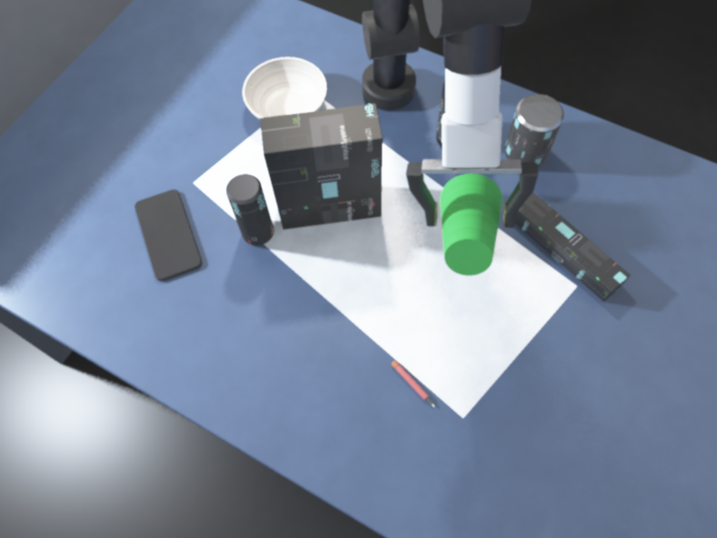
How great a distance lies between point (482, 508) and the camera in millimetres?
853

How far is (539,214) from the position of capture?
1004mm

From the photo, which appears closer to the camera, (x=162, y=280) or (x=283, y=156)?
(x=283, y=156)

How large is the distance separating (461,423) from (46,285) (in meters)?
0.68

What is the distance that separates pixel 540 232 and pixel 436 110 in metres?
0.31

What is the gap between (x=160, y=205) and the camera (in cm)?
106.3

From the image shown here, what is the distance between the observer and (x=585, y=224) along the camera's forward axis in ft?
3.40

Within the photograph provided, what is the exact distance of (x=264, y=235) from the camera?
1.01m

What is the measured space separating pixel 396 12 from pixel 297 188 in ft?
1.02

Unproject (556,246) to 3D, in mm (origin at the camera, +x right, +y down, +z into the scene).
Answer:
(305, -34, 986)

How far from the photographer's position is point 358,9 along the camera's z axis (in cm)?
213.8

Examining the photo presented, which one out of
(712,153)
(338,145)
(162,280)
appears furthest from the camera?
(712,153)

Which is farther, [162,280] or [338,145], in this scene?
[162,280]

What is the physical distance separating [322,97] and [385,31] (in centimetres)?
17.4

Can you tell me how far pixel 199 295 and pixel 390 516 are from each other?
43.5 centimetres

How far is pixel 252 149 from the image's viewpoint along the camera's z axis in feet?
3.67

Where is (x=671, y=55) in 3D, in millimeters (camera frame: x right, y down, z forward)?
(985, -671, 2018)

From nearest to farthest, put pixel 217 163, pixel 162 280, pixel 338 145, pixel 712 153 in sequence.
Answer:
pixel 338 145, pixel 162 280, pixel 217 163, pixel 712 153

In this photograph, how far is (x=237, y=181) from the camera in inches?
36.60

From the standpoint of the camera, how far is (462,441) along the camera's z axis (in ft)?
2.93

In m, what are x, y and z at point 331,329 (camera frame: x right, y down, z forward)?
(-0.041, 0.092, 0.969)

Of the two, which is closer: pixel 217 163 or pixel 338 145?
pixel 338 145

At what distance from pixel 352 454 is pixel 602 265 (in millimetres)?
464
